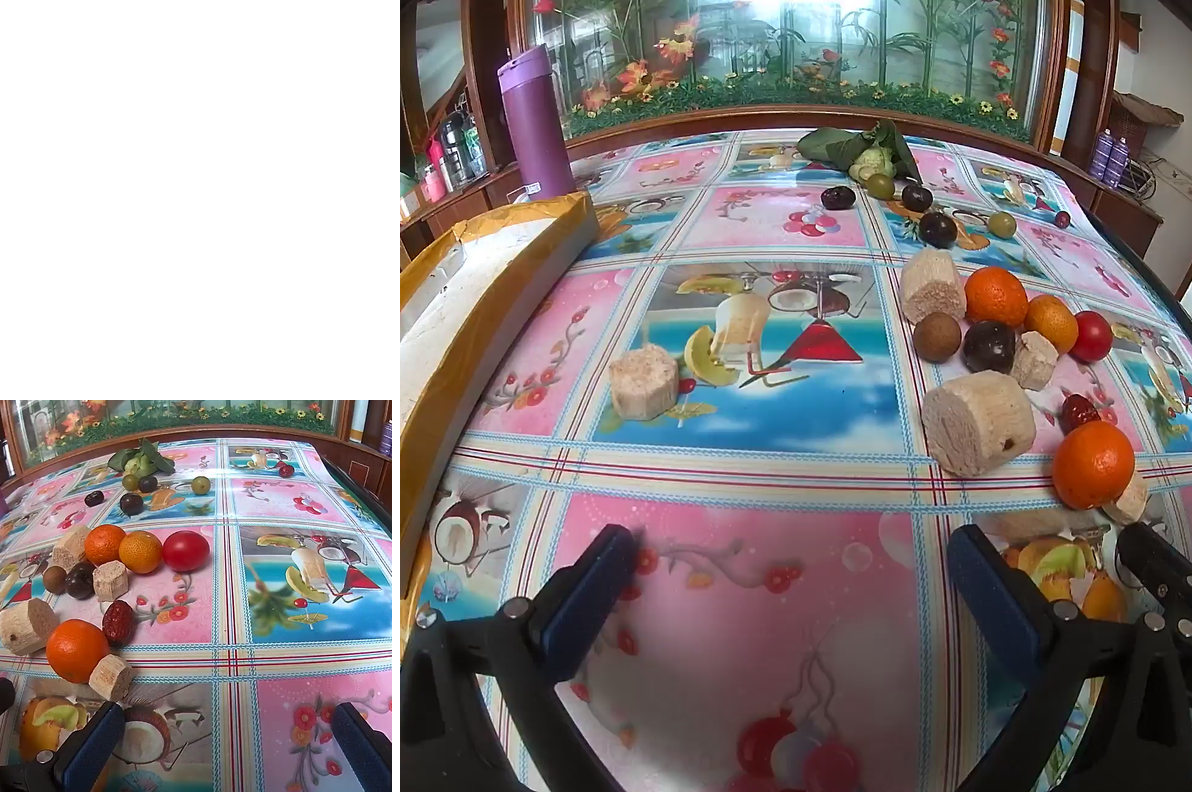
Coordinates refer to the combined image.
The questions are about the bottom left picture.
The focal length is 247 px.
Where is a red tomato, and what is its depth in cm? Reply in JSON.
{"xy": [186, 551], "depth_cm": 15.7}
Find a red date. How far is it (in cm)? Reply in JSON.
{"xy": [118, 622], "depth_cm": 12.8}
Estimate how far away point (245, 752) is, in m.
0.10
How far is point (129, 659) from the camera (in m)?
0.13
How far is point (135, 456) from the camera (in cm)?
28.3
